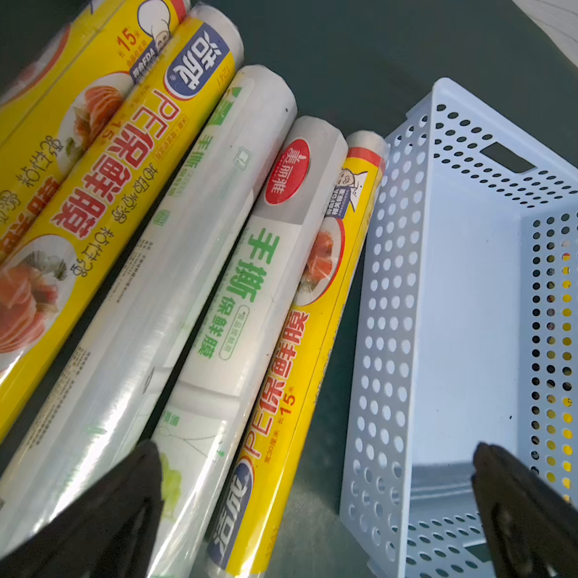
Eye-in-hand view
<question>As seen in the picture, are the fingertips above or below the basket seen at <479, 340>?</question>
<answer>below</answer>
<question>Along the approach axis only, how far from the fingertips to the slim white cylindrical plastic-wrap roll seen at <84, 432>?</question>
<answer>4.5cm</answer>
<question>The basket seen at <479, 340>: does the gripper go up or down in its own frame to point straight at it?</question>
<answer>down</answer>
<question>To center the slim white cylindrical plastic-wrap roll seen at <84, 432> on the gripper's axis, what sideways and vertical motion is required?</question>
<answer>11.3cm left, 4.2cm down</answer>
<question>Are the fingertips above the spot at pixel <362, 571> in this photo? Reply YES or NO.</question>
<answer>YES</answer>
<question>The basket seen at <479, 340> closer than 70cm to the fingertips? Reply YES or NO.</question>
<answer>YES</answer>
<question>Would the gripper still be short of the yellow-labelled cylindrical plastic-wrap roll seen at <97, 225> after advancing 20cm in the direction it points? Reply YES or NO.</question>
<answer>NO</answer>
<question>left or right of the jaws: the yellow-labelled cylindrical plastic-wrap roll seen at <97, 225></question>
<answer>left</answer>
